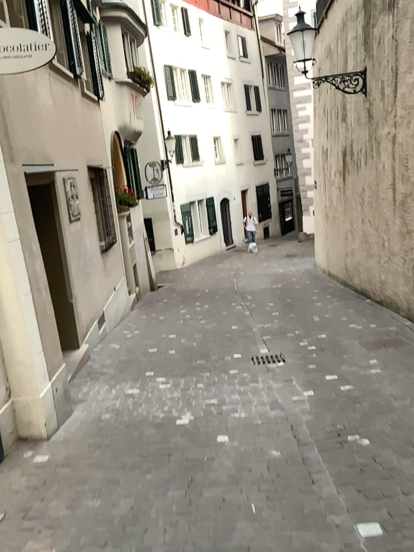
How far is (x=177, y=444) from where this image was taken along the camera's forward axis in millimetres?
4145

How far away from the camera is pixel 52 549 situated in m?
2.83

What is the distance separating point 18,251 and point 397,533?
3.02 metres

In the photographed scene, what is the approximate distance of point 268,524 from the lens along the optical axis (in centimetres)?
300

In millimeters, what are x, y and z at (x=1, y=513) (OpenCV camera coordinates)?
(-1111, 1280, 3244)

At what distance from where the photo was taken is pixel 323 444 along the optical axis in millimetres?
3989

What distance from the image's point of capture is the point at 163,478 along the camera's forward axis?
3.60 meters

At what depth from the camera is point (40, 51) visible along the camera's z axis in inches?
157

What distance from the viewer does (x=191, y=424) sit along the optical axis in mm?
4528

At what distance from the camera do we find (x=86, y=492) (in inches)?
136

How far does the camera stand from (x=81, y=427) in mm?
4578

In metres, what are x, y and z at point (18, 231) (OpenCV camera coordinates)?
(-1.37, -0.33, 4.39)

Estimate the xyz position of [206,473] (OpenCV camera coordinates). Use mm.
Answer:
(-5, 1184, 3660)
